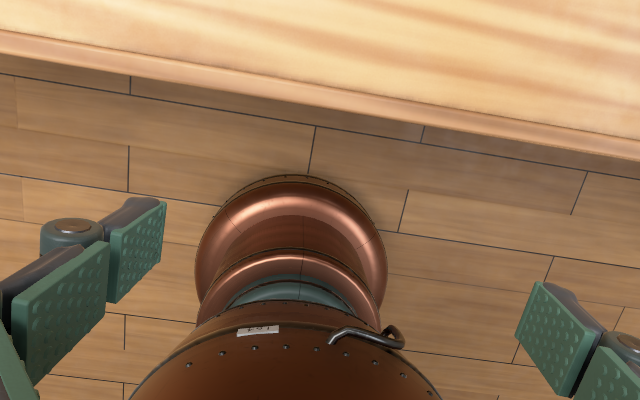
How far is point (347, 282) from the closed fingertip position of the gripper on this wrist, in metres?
0.71

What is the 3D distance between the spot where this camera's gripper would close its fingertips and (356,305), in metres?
0.74

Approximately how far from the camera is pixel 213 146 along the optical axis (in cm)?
124.3

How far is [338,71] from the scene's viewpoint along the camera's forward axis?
0.46 metres

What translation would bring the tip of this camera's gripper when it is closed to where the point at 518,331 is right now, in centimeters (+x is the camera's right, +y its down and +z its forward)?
(6.6, 2.4, 0.1)

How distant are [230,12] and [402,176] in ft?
3.02

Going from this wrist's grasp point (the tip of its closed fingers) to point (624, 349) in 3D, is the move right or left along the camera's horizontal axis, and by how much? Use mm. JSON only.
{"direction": "right", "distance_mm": 77}

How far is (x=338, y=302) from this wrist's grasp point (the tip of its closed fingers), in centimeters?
67.7

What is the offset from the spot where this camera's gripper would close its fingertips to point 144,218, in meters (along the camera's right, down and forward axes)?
(-0.067, -0.020, -0.023)

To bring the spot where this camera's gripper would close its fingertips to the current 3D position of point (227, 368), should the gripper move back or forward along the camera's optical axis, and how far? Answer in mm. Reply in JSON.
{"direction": "forward", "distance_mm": 222}

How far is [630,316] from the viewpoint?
147.6 centimetres

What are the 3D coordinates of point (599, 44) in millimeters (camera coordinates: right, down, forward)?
(284, -158, 452)

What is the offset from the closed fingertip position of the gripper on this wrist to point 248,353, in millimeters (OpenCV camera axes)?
(-77, 117, 248)

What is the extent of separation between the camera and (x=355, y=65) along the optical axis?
454 mm

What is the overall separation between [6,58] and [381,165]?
3.371 ft

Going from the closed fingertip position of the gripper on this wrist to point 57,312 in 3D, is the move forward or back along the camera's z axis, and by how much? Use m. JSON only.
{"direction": "back", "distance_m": 0.064}

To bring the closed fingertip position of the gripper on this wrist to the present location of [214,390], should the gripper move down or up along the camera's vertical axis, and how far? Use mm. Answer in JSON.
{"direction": "down", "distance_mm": 126}

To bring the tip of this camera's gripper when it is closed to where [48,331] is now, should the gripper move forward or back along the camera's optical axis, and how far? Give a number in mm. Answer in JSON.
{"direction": "back", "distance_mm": 66}

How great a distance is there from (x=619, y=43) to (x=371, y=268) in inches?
31.34

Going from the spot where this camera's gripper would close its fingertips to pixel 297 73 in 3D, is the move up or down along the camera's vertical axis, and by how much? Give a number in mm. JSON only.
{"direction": "up", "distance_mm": 156}
